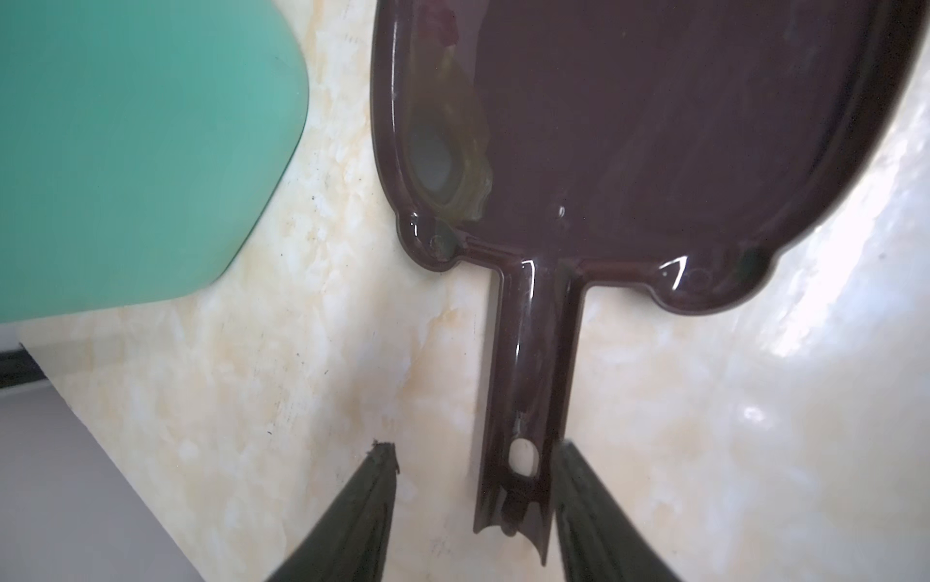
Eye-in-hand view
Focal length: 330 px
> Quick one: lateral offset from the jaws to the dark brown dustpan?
1.9 inches to the right.
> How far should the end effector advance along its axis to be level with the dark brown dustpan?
~2.4 inches.
